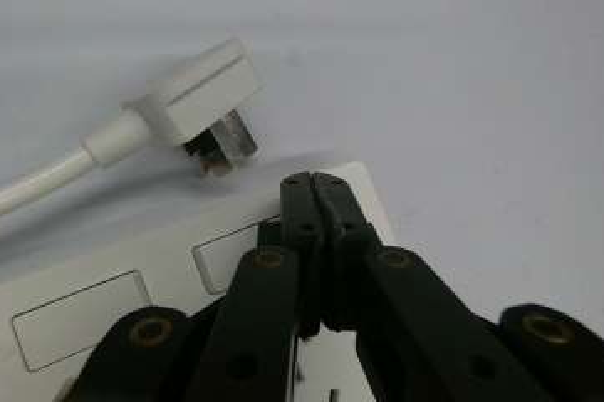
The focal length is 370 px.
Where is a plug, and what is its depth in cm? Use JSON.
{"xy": [187, 106], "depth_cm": 9.8}
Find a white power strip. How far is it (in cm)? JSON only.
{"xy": [15, 334], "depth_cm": 8.4}
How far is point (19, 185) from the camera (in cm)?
9.4
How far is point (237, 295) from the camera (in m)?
0.062
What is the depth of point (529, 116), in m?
0.184
